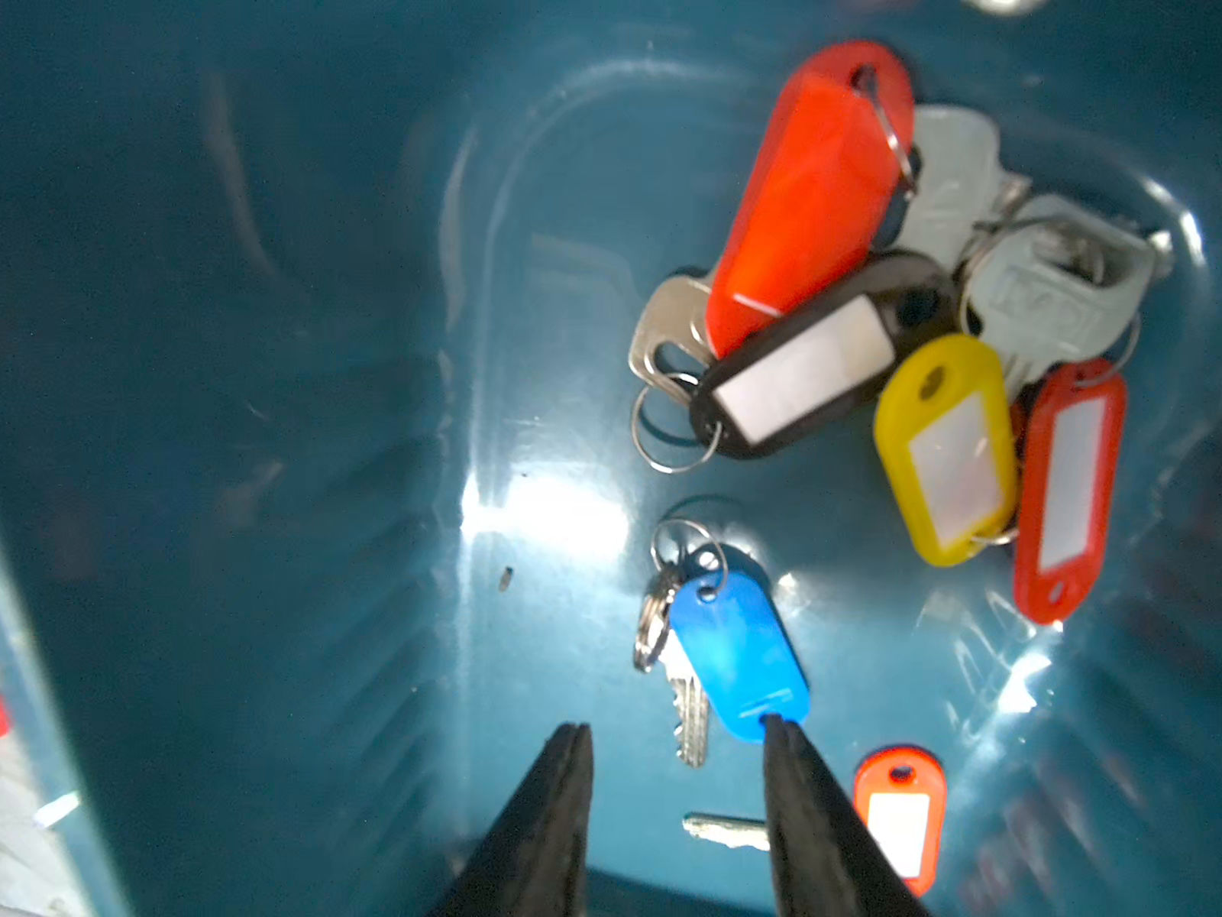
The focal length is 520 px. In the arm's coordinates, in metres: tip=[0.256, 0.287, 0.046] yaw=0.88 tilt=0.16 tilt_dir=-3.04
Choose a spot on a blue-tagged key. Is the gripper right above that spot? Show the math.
Blue-tagged key: pixel (738, 656)
Spot straight below the gripper: (695, 660)
Gap right in the image ~ 0.009 m
Gap up in the image ~ 0.001 m
Image right, in the arm's axes = (cos(yaw), sin(yaw)) = (cos(0.88), sin(0.88)) = (0.637, 0.771)
Image up, in the arm's axes = (-sin(yaw), cos(yaw)) = (-0.771, 0.637)
Move = gap right * image right + gap up * image up = 0.009 * (0.637, 0.771) + 0.001 * (-0.771, 0.637) = (0.005, 0.008) m
Target = tip + move = (0.256, 0.287) + (0.005, 0.008) = (0.261, 0.295) m
Distance to move = sqrt(0.005**2 + 0.008**2) = 0.009 m
Lined up (within 0.02 m)? 0.009 < 0.02, so yes
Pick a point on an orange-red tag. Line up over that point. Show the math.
Orange-red tag: pixel (901, 818)
Spot straight below the gripper: (695, 660)
Gap right in the image ~ 0.052 m
Gap up in the image ~ -0.044 m
Image right, in the arm's axes = (cos(yaw), sin(yaw)) = (cos(0.88), sin(0.88)) = (0.637, 0.771)
Image up, in the arm's axes = (-sin(yaw), cos(yaw)) = (-0.771, 0.637)
Move = gap right * image right + gap up * image up = 0.052 * (0.637, 0.771) + (-0.044) * (-0.771, 0.637) = (0.067, 0.012) m
Target = tip + move = (0.256, 0.287) + (0.067, 0.012) = (0.323, 0.299) m
Distance to move = sqrt(0.067**2 + 0.012**2) = 0.068 m
Lined up before moving (within 0.02 m)? 0.068 >= 0.02, so no
